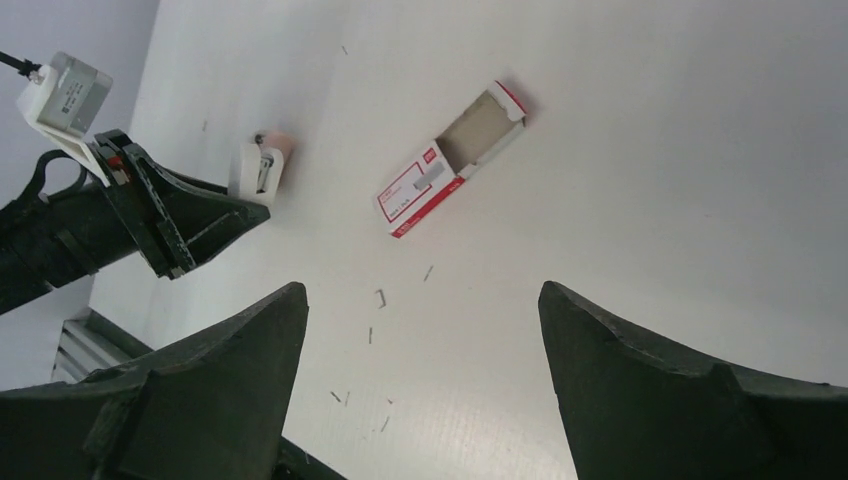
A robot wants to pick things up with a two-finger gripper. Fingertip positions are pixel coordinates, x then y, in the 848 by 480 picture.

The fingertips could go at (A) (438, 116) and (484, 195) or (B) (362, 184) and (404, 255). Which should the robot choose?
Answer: A

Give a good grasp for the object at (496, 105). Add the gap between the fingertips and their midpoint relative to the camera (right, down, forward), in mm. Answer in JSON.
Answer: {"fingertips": [[430, 136], [469, 195]], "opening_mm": 60, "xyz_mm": [15, -54, 308]}

